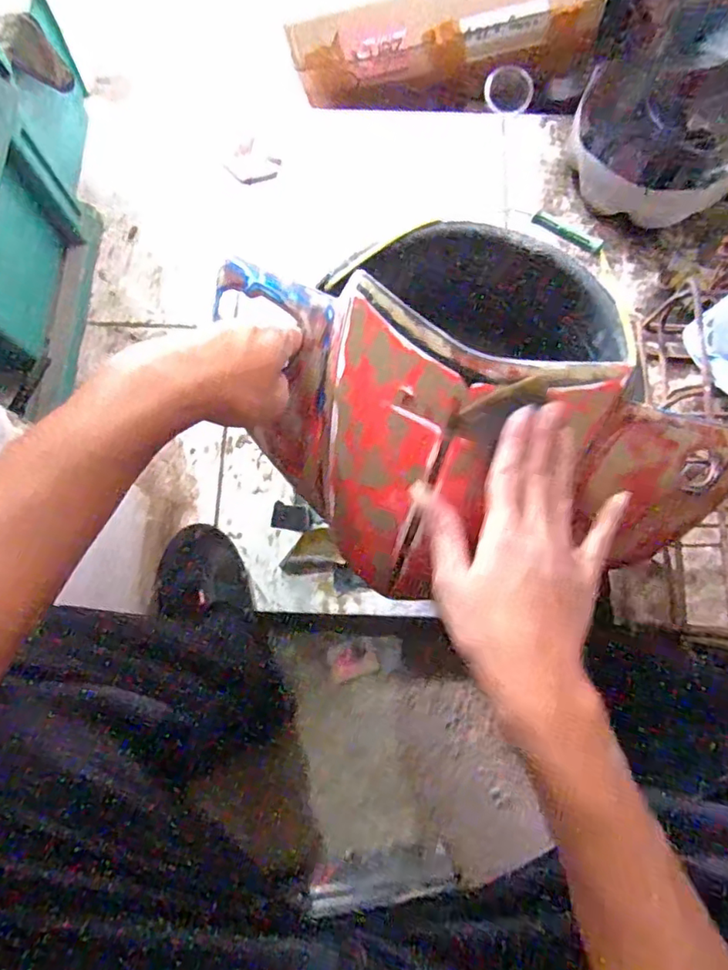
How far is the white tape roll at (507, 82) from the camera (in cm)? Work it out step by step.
Opposite edges: (483, 90), (534, 90)
Physical size ≈ 8.1 cm
Apparent size = 534 − 483 = 51 px
Focal length ≈ 560 px
Distance = focal length × physical size / apparent size = 560 × 8.1 / 51 = 88.9 cm
